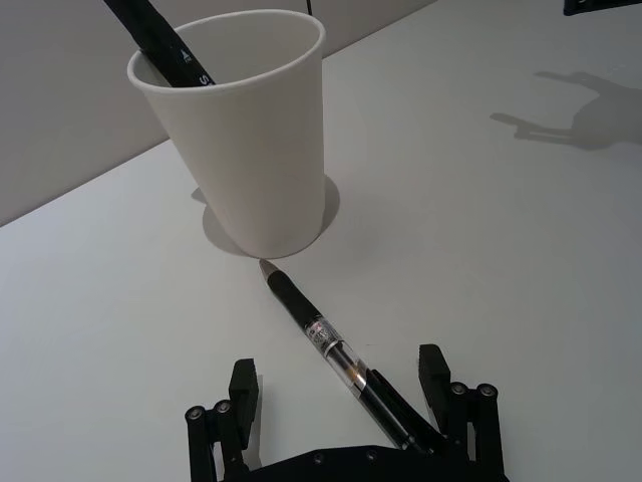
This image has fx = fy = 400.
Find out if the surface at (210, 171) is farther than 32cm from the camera no
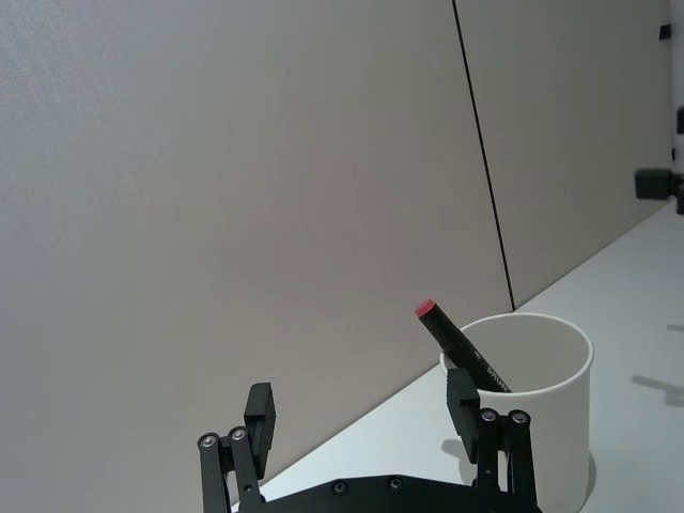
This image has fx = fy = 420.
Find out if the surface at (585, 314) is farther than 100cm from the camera no
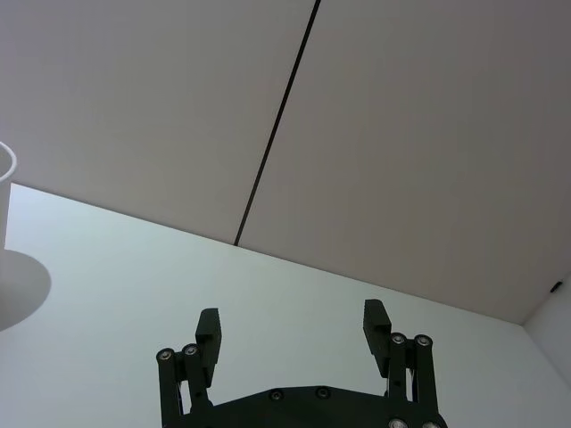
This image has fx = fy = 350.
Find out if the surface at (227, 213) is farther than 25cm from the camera yes
